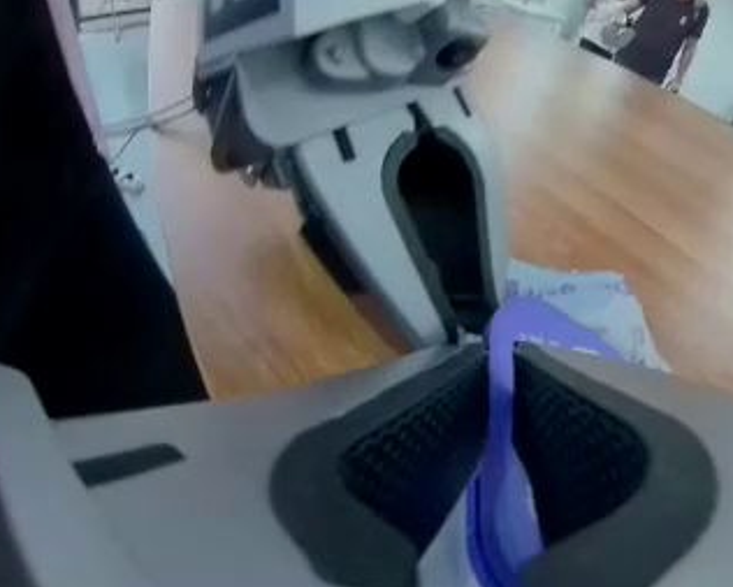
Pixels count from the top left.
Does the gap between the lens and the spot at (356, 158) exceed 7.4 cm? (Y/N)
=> Y.
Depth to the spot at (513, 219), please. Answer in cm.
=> Somewhere near 23.4 cm.
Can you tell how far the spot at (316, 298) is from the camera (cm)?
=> Roughly 19.9 cm.
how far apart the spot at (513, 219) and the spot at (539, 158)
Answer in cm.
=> It's about 10.7 cm.
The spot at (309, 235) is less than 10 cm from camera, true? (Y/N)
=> N.
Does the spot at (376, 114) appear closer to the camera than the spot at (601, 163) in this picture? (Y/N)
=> Y.
